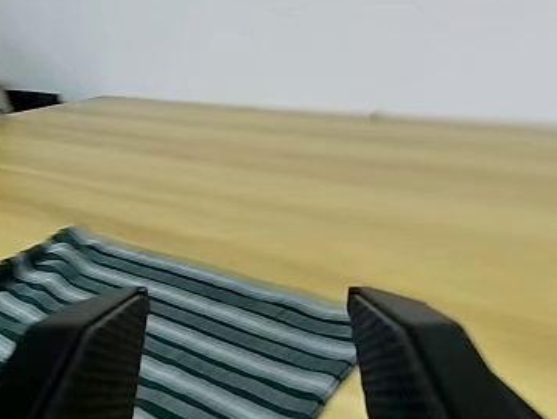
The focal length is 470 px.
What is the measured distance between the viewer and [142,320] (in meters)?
0.096

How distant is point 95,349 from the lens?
7.1 centimetres

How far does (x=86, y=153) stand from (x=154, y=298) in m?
0.427

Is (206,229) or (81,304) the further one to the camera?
(206,229)

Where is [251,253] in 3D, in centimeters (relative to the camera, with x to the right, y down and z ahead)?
(-2.3, 3.6, 38.5)

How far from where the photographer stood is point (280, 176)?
55.2 centimetres

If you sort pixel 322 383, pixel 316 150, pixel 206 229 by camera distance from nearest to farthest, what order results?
1. pixel 322 383
2. pixel 206 229
3. pixel 316 150

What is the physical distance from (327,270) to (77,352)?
0.971ft

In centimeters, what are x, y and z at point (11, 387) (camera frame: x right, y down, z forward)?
(-3.6, 2.4, 6.0)

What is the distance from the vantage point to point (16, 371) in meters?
0.063

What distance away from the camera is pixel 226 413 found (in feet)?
0.745

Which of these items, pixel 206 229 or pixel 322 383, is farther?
pixel 206 229

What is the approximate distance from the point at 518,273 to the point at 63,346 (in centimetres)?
34.1

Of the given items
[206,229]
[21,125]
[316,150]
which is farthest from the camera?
[21,125]

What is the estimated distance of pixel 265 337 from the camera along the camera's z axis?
28.1 centimetres

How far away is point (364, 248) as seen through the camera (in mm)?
383

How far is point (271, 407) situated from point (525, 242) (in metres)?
0.257

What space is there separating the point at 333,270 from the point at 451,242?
0.346ft

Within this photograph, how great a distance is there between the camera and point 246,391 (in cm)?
24.0

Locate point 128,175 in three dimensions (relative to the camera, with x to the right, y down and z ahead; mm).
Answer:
(-188, -42, 586)

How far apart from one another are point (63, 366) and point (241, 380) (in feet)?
0.650

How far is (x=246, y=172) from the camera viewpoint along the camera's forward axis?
575 mm
